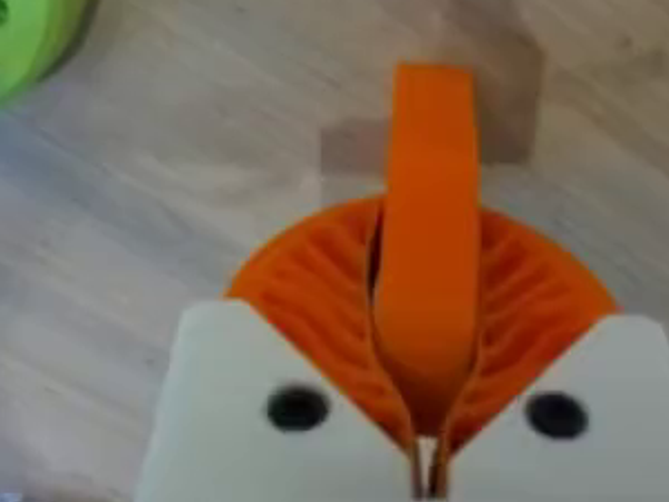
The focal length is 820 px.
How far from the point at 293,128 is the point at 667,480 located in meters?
0.134

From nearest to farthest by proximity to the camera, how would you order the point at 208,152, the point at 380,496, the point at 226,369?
the point at 380,496 → the point at 226,369 → the point at 208,152

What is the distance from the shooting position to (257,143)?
0.740 ft

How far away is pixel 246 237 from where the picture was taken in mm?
244

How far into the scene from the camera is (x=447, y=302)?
0.547 ft

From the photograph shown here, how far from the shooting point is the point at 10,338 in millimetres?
280

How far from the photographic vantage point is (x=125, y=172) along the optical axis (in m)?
0.237

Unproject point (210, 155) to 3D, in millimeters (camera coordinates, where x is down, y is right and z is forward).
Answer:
(-27, -34, 230)

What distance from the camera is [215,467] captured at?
0.130 metres

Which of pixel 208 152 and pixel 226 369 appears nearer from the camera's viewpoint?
pixel 226 369

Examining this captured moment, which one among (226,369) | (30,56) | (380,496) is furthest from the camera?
(30,56)

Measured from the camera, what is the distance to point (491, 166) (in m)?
0.220

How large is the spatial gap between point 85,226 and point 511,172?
126 mm

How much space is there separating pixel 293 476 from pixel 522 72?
0.123m

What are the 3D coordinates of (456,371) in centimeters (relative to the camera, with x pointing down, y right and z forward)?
(2.4, 2.5, 16.5)

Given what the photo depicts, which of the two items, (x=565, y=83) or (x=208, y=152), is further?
(x=208, y=152)

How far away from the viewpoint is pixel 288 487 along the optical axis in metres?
0.127

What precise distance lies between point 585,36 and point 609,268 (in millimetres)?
72

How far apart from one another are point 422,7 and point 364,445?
0.113 metres

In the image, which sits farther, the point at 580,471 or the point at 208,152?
the point at 208,152

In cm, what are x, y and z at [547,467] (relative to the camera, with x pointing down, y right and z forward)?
(3.4, 3.3, 12.8)

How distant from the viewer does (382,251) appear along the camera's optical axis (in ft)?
0.574

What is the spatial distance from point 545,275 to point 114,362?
163mm
